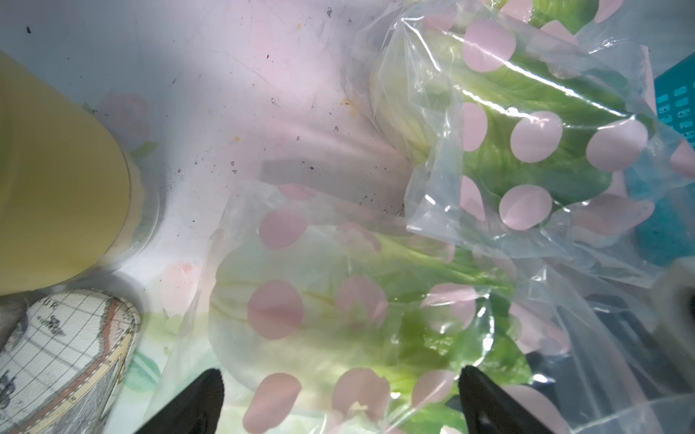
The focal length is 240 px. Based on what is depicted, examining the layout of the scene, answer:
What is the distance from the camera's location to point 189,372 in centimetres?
19.2

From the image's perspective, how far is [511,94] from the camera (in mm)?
133

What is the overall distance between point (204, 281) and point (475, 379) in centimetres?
19.4

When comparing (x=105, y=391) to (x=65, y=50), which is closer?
(x=105, y=391)

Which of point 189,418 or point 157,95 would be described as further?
point 157,95

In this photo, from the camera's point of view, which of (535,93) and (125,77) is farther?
(125,77)

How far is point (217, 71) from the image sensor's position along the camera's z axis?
20.7 cm

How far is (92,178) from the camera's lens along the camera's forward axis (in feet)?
0.403

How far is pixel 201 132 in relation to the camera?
0.664 ft

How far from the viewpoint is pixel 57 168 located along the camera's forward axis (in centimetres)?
10.4

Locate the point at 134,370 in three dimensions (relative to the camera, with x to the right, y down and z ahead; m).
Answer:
(-0.158, 0.099, 0.186)

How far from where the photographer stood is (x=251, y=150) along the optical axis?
21.0 cm

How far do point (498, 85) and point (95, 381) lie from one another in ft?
0.978

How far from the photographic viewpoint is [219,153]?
0.672ft

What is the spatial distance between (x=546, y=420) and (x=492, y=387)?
0.212ft

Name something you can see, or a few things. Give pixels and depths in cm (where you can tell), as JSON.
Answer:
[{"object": "chinese cabbage", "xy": [319, 319]}, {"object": "map-print pouch", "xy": [67, 356], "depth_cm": 15.1}]

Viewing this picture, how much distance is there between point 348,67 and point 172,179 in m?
0.181

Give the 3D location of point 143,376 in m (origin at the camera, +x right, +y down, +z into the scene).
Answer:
(-0.152, 0.104, 0.187)
